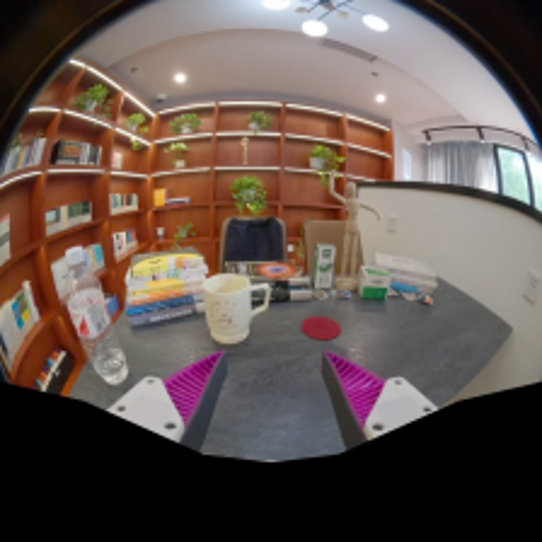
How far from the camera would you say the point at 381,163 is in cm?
248.6

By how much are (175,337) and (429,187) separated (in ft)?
3.692

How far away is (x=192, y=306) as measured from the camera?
469 millimetres

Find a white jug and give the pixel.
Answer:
[228,308]

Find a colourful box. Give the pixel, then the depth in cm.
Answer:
[163,284], 46.0 cm

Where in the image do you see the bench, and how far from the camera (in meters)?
(286, 383), 0.293 meters

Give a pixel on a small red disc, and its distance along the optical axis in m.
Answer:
(320, 325), 0.447 m

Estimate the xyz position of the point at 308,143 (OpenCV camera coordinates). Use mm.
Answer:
(456, -1585, 2290)

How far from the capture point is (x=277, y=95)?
1890 mm

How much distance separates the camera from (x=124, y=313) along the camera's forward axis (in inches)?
17.34

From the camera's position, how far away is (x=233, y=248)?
3.784ft

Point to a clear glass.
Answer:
[110,361]

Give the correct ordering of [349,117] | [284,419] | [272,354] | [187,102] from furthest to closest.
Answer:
[349,117] > [187,102] > [272,354] > [284,419]

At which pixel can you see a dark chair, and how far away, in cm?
(255,240), 115.6 cm

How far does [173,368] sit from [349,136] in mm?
3080

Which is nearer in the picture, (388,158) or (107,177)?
(107,177)

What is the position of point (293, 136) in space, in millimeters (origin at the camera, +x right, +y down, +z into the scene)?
(259, -1580, 2136)

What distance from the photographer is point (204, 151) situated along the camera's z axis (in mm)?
2196

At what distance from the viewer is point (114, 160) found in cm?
142.9

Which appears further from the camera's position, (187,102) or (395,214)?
(187,102)

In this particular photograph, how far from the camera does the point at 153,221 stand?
234.2cm

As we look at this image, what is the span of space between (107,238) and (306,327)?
1868 millimetres

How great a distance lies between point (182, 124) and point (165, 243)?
1523 millimetres
